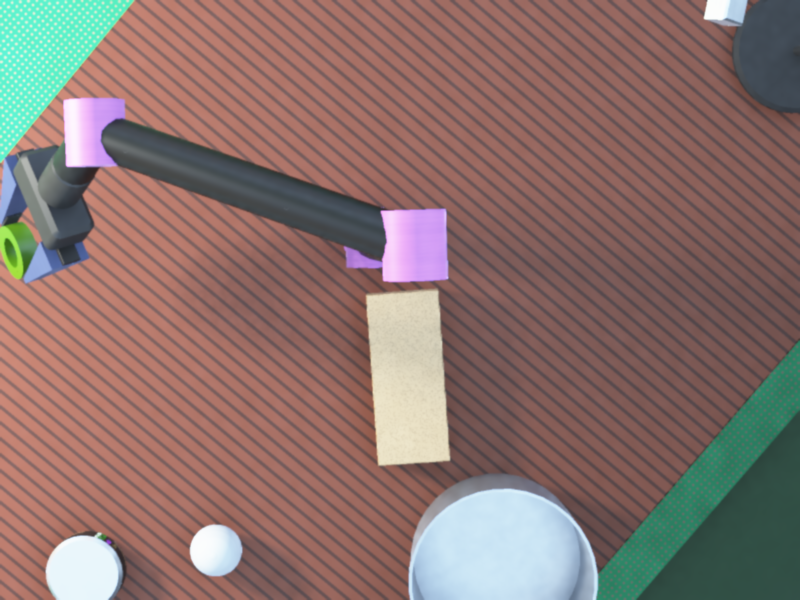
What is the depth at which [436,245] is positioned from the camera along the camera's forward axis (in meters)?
1.238

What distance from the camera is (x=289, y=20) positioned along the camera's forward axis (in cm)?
172.2

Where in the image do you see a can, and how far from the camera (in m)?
(86, 568), 1.722 m

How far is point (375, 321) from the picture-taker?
170.0cm

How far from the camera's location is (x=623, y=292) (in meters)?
1.738

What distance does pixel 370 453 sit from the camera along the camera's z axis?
68.86 inches

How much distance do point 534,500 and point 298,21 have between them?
59.7 centimetres

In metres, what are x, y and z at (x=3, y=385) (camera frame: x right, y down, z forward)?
(-0.446, 0.096, 1.746)

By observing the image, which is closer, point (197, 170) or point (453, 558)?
point (197, 170)

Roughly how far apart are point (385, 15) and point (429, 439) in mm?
472

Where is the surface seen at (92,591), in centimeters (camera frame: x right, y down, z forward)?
(-34.2, 32.4, 172.4)

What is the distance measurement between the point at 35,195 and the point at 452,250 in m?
0.493

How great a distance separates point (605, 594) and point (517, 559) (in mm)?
696

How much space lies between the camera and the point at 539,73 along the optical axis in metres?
1.724

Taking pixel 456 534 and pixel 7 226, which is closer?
pixel 7 226

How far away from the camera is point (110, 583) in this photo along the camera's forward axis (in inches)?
67.83

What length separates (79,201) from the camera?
1461 mm

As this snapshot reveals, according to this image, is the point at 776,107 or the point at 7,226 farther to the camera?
the point at 776,107
